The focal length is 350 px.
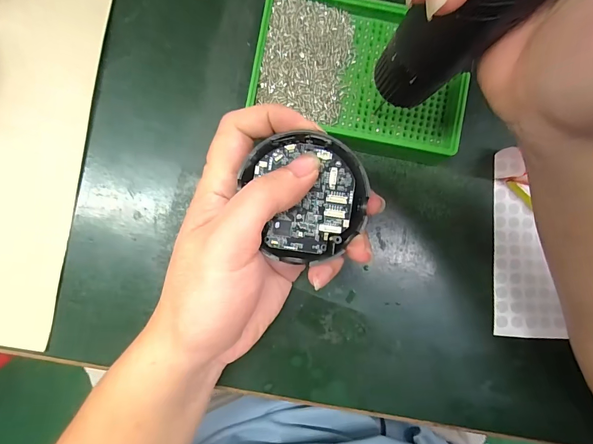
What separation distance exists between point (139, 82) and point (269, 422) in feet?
1.069

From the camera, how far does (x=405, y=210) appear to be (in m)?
0.243

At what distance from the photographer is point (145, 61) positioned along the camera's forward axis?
239 mm

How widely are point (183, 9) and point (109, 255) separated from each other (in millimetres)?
179

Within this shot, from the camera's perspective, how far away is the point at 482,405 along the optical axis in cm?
24.1

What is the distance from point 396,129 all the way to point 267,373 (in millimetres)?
187

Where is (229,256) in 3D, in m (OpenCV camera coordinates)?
(-0.031, 0.016, 0.160)

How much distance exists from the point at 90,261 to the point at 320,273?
16.1 centimetres

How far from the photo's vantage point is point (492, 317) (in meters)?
0.244

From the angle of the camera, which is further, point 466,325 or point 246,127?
point 466,325

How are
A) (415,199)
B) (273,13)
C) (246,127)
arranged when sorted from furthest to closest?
(415,199) → (273,13) → (246,127)

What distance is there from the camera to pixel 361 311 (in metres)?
0.239

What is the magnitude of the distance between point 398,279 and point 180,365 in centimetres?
15.1

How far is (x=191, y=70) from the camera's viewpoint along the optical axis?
23.9 centimetres

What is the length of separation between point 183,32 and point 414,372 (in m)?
0.285

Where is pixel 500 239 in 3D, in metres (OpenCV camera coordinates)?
(0.144, 0.013, 0.244)

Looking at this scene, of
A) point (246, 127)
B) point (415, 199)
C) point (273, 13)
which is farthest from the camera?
point (415, 199)

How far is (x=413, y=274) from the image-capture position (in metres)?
0.244

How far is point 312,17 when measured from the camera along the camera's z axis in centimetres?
22.1

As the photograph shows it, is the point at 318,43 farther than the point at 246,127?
Yes

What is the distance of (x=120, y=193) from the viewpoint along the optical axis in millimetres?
238

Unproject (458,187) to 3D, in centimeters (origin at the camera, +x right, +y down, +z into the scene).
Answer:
(11.5, -2.5, 24.6)

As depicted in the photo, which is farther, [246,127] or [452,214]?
[452,214]
